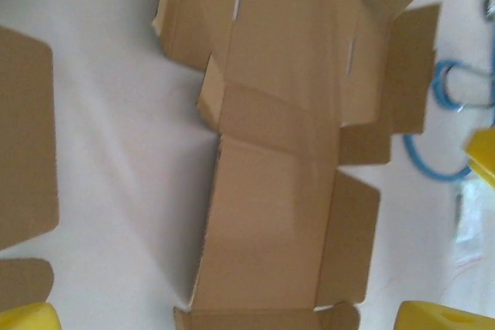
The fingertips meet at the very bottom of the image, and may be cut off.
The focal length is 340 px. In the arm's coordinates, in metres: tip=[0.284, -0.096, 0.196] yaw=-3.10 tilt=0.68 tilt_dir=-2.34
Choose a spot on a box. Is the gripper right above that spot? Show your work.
Box: pixel (2, 202)
Going straight down, the gripper lands at: (102, 243)
Error right in the image ~ -0.063 m
Error up in the image ~ 0.031 m
Image right, in the arm's axes = (cos(yaw), sin(yaw)) = (cos(-3.10), sin(-3.10)) = (-0.999, -0.042)
Image up, in the arm's axes = (-sin(yaw), cos(yaw)) = (0.042, -0.999)
Move = error right * image right + error up * image up = -0.063 * (-0.999, -0.042) + 0.031 * (0.042, -0.999) = (0.064, -0.028) m
New position = tip + move = (0.284, -0.096) + (0.064, -0.028) = (0.348, -0.124) m
Length of the move = sqrt(0.064**2 + (-0.028)**2) = 0.070 m
Lined up (within 0.02 m)? 0.070 >= 0.02, so no
